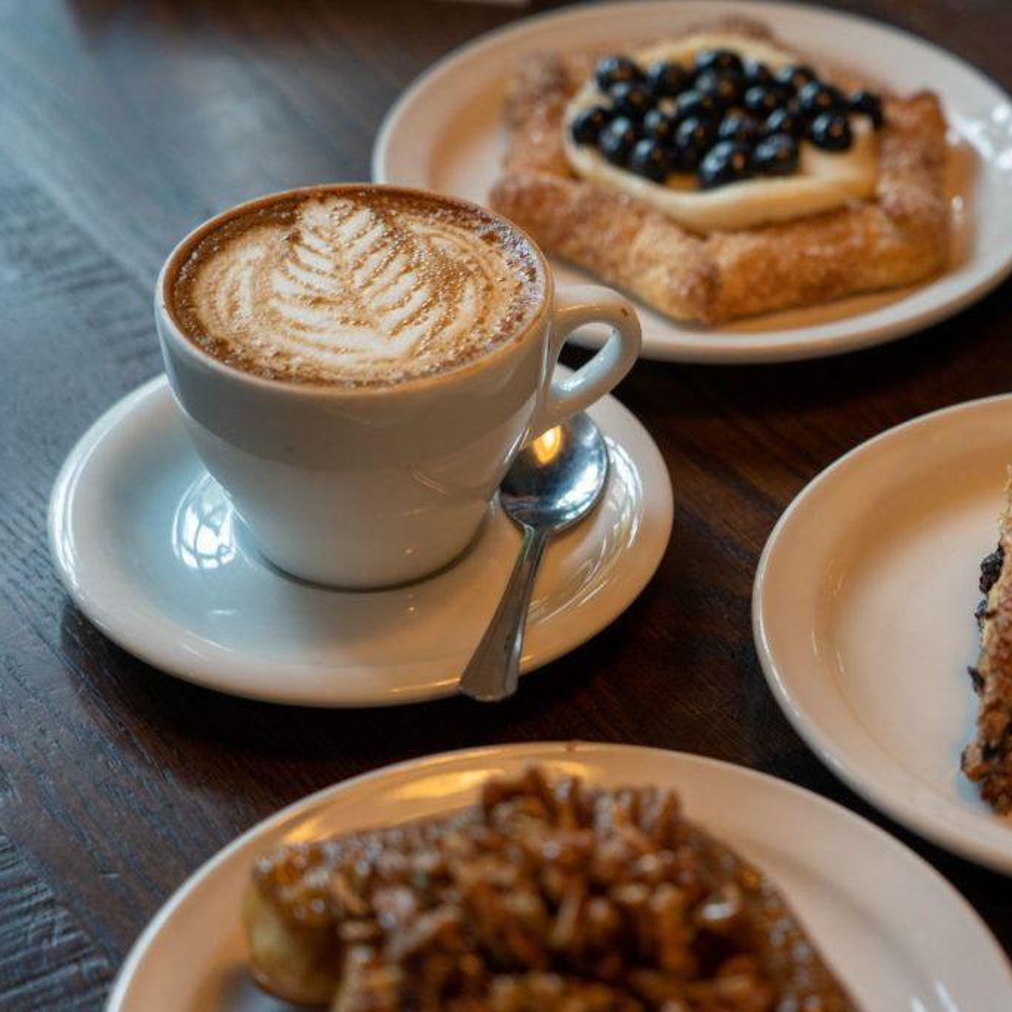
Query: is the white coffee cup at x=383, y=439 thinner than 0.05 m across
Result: nope
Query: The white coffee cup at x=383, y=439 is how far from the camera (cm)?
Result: ~50.5 cm
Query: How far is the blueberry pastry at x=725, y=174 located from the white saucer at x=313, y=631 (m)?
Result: ~0.240 m
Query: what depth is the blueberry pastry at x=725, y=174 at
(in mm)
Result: ~704 mm
